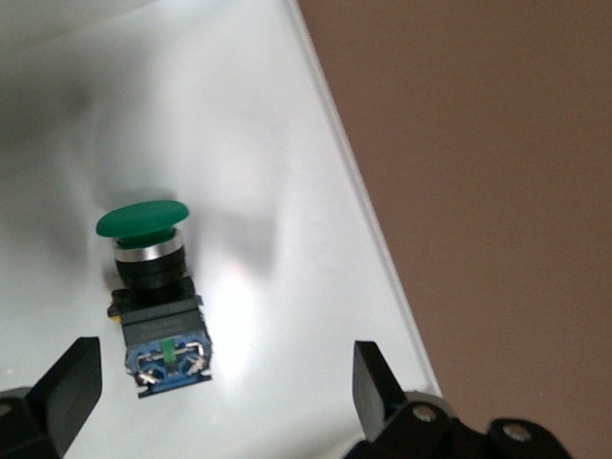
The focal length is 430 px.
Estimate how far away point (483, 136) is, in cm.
32.0
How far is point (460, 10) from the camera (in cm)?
30.4
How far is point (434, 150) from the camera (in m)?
0.31
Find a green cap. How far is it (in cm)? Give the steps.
Position in the image: (143, 225)
Opposite edges: (99, 234), (188, 214)
Size in the image = √((188 - 99)² + (234 - 214)²) = 91 px
Physical size ≈ 4.4 cm
Distance from the camera = focal length · physical size / size in the image = 430 · 4.4 / 91 = 20.8 cm
